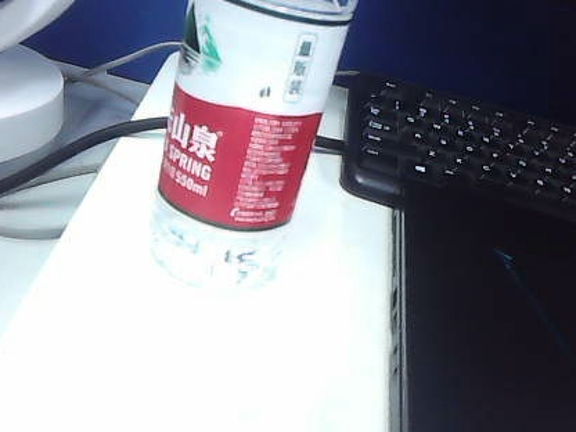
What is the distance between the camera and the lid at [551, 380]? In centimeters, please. 24.7 cm
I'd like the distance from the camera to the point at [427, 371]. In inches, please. 9.2 in
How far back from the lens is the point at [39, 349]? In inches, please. 8.5 in
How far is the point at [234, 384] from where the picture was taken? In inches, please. 9.0 in
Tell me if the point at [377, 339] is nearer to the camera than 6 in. no
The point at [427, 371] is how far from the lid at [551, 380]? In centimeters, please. 5.2 cm
